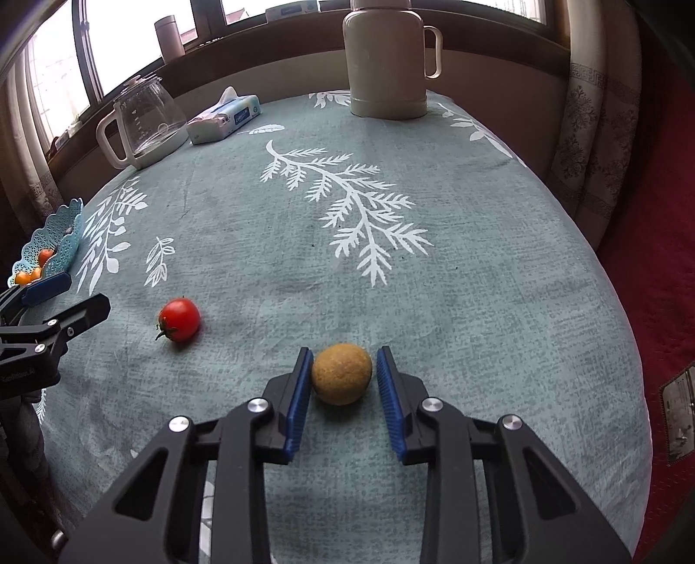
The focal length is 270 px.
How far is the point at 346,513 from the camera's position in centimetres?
7.9

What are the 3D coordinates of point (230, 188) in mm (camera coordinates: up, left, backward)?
(105, 122, -252)

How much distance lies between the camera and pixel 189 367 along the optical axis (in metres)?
0.131

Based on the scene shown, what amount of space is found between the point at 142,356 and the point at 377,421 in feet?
0.500

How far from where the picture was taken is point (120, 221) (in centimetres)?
27.2

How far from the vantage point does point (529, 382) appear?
0.098 meters

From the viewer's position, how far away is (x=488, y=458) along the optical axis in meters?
0.062

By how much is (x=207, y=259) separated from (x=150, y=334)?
0.244ft

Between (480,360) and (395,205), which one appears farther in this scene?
(395,205)

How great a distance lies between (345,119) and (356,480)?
0.410 metres

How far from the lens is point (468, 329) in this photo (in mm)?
126

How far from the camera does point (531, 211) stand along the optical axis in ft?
0.573

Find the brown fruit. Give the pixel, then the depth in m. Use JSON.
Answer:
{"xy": [342, 374], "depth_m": 0.104}

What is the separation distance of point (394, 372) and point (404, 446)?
0.116ft

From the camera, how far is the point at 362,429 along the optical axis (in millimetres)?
105

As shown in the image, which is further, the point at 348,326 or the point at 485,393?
the point at 348,326

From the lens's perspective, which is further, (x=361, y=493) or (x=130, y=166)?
(x=130, y=166)

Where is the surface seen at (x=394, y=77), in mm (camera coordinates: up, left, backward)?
(296, -70, -286)
